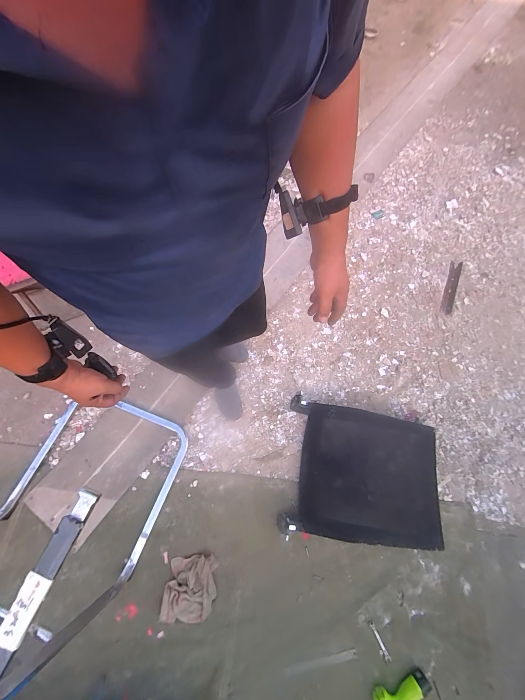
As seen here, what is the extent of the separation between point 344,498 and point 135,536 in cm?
78.5

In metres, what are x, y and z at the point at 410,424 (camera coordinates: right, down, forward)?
(0.634, 0.318, 1.115)

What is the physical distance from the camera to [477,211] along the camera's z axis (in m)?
1.55

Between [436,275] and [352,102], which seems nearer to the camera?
[352,102]

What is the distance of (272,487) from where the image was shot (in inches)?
40.71

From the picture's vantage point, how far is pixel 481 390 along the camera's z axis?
1177 mm

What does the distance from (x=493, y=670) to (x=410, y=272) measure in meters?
1.56

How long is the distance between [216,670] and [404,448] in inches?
39.15

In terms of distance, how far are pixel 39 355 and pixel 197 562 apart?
3.058 feet

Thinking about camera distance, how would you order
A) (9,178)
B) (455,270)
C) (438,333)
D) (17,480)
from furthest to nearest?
(455,270) → (438,333) → (17,480) → (9,178)

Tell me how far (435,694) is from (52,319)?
4.851 ft

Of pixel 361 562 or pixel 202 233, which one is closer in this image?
pixel 202 233

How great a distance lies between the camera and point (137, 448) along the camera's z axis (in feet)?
3.53

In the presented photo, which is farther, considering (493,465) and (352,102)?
(493,465)

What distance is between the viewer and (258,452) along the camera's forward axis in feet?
3.55

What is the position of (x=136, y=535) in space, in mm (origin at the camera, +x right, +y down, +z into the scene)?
(-467, 683, 960)

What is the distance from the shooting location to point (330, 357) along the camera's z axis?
123.9 cm

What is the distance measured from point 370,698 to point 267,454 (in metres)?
0.77

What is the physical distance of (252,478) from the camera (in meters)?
1.05

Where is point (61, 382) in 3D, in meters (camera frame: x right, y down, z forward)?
(-0.329, 0.053, 0.424)

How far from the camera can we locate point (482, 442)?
3.633 feet

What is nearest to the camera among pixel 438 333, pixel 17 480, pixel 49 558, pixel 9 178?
pixel 9 178

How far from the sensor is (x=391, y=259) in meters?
1.44
